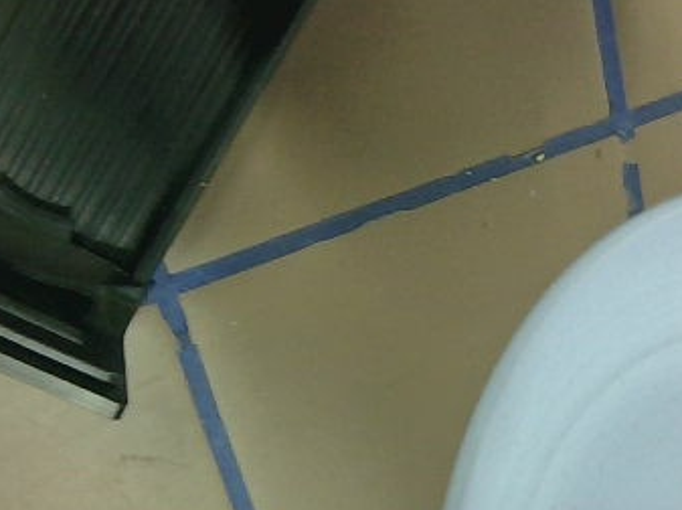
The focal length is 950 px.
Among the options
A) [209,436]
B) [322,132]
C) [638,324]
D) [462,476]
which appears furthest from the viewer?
[209,436]

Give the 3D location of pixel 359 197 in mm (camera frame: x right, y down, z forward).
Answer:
(9, -27, 451)

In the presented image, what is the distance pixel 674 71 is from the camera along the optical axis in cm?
48.1

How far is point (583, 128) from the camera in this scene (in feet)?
1.560

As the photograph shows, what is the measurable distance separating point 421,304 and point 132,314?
0.147 meters

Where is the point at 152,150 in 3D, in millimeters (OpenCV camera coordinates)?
(-80, -44, 408)

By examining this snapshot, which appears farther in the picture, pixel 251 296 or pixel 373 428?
pixel 373 428

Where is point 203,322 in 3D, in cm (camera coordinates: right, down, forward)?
(-6.5, 3.2, 44.8)

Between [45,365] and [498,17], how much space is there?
9.99 inches

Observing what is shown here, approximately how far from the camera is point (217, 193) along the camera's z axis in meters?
0.431

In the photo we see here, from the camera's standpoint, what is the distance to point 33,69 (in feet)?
1.265

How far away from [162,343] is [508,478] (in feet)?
0.931

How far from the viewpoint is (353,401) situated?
0.484 metres

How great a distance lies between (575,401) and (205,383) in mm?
287

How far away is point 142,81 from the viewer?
0.398 meters

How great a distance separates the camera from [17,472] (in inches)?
17.41

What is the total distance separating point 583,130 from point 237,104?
0.178 meters

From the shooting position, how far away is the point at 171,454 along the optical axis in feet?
1.516

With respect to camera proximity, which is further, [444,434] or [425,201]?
[444,434]

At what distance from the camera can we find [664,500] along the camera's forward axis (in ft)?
0.673

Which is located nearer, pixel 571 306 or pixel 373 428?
pixel 571 306

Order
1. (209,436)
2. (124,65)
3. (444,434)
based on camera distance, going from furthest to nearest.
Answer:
(444,434) → (209,436) → (124,65)

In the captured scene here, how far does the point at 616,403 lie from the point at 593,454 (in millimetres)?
12
